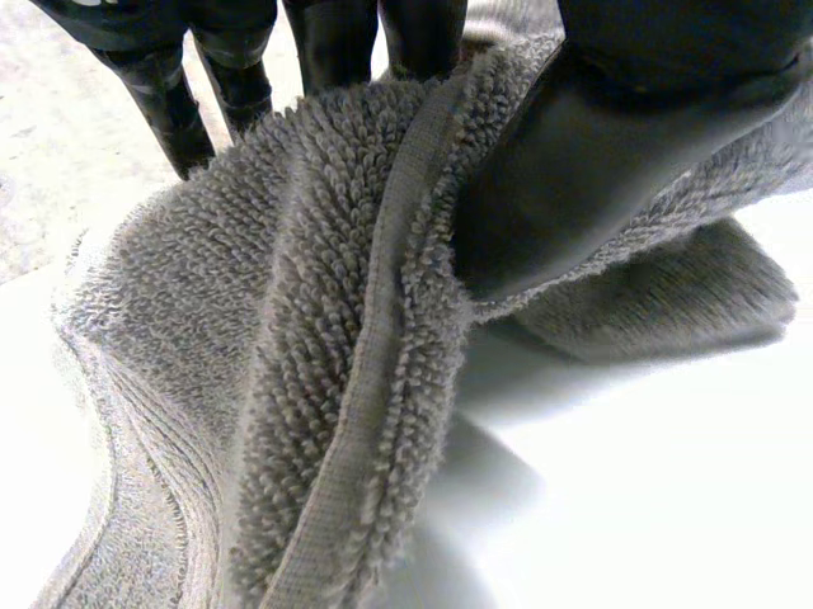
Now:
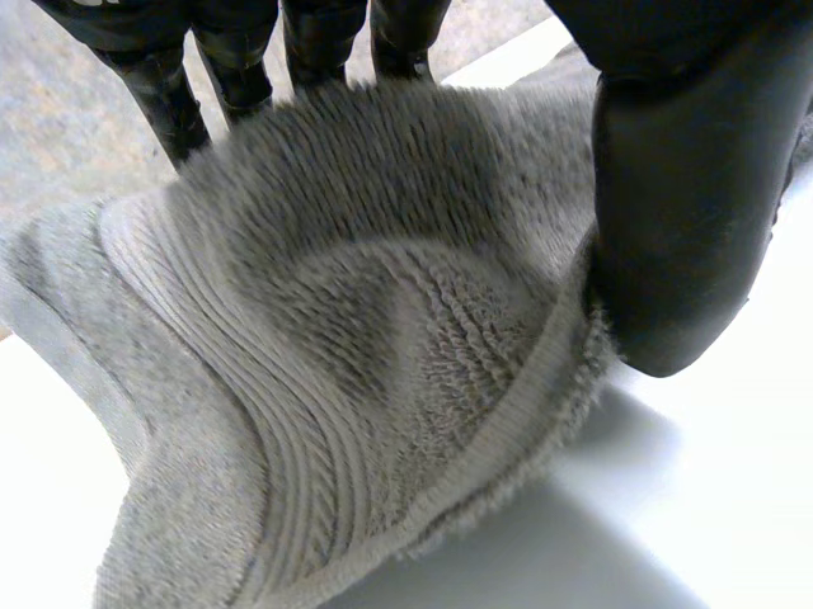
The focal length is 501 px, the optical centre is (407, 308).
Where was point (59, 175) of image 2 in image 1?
out of view
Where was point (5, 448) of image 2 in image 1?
out of view
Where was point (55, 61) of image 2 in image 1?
out of view
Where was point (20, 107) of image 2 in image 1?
out of view
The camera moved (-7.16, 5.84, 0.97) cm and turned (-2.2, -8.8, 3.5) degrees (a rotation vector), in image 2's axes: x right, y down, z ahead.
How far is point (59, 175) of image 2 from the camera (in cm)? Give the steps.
Same point in image 1: out of view, so can't triangulate
Depth: about 57.9 cm
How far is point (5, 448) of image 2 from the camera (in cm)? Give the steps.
Same point in image 1: out of view, so can't triangulate
Depth: about 33.4 cm
